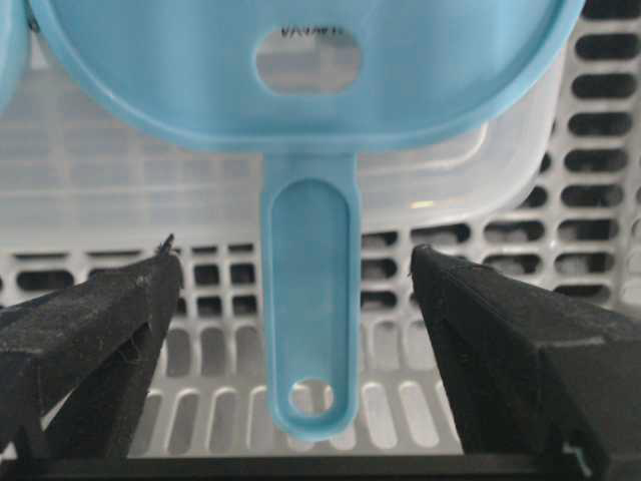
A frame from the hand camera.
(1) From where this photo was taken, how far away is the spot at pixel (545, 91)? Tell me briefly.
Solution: Maybe 157 mm.
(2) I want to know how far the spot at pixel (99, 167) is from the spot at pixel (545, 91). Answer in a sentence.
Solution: It comes to 153 mm.
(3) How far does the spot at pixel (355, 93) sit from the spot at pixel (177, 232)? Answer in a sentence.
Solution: They're about 63 mm apart.
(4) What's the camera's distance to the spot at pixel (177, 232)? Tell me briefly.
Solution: About 175 mm.
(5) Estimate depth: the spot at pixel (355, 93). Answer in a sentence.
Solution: The depth is 148 mm.
